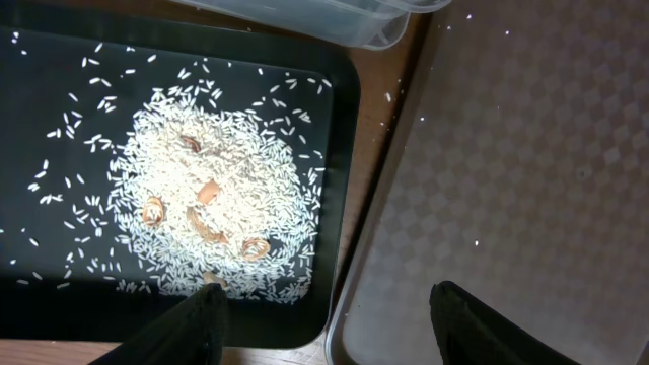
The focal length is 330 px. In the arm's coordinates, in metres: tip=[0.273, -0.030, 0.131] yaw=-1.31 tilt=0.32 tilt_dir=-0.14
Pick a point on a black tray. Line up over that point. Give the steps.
Black tray: at (88, 313)
Spot straight below the gripper: (300, 199)
Offset right in the picture ≈ -0.142 m
Offset up in the picture ≈ -0.076 m
Picture right, in the arm's axes = (cos(yaw), sin(yaw)) = (cos(-1.31), sin(-1.31)) = (0.258, -0.966)
Picture up, in the arm's axes = (-sin(yaw), cos(yaw)) = (0.966, 0.258)
Move = offset right × picture right + offset up × picture up = -0.142 × (0.258, -0.966) + (-0.076) × (0.966, 0.258) = (-0.110, 0.118) m
New position = tip + move = (0.273, -0.030) + (-0.110, 0.118) = (0.163, 0.088) m
Length of the move = √((-0.110)² + 0.118²) = 0.161 m
Lined up before moving (within 0.02 m)? 0.161 ≥ 0.02, so no
